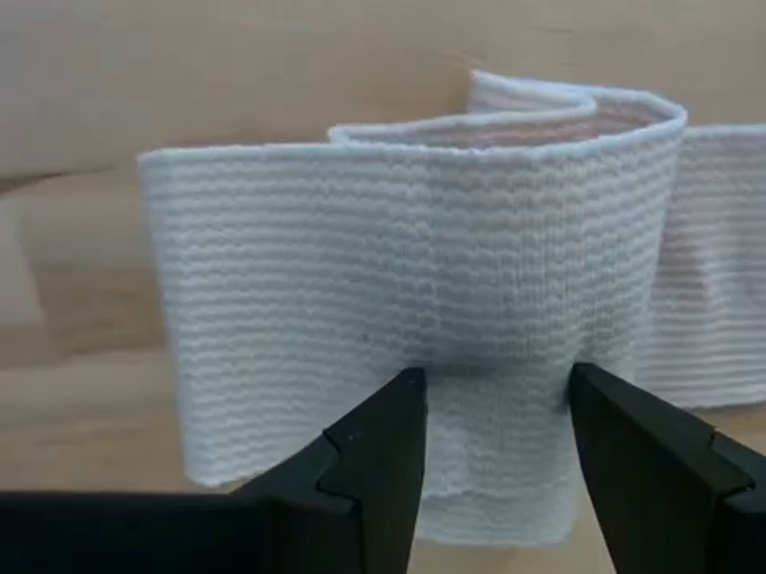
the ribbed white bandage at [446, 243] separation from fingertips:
31 mm
